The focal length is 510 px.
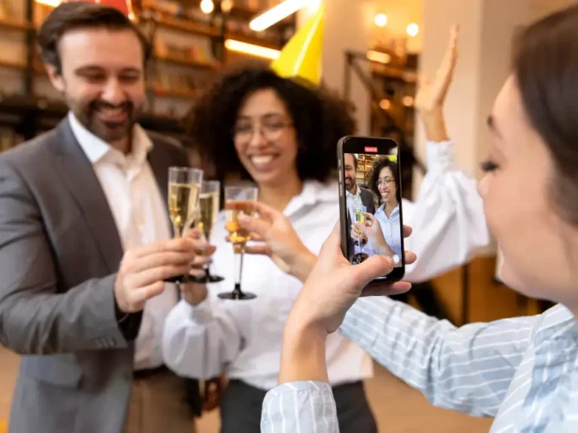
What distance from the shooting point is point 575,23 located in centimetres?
54

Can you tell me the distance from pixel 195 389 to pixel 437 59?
13.1ft

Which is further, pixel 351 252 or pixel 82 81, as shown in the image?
pixel 82 81

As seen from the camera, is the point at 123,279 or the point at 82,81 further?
the point at 82,81

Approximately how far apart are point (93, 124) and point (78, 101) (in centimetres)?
7

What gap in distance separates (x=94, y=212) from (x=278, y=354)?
2.00 ft

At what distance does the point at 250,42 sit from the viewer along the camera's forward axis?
6196 millimetres

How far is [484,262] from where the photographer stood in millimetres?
4268

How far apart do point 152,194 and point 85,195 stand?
242 millimetres

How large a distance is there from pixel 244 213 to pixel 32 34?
4.43 meters

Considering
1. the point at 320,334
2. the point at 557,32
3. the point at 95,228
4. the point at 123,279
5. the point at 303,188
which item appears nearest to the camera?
the point at 557,32

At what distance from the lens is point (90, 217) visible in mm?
1333

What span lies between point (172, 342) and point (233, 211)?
16.0 inches

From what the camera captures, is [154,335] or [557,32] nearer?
[557,32]

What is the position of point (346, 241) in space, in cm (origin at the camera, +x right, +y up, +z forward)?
(9, -4, 78)

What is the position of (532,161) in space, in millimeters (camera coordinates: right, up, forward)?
(279, 63, 582)

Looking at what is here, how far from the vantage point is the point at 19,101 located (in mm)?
4396

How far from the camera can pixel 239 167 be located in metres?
1.76

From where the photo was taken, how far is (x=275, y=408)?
68 cm

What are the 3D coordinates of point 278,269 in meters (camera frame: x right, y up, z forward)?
(-0.03, -0.15, 1.44)

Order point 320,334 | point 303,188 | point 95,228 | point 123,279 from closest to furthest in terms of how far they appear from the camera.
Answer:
point 320,334, point 123,279, point 95,228, point 303,188

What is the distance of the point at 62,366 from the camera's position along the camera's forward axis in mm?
1281

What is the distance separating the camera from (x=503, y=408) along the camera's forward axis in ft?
2.42
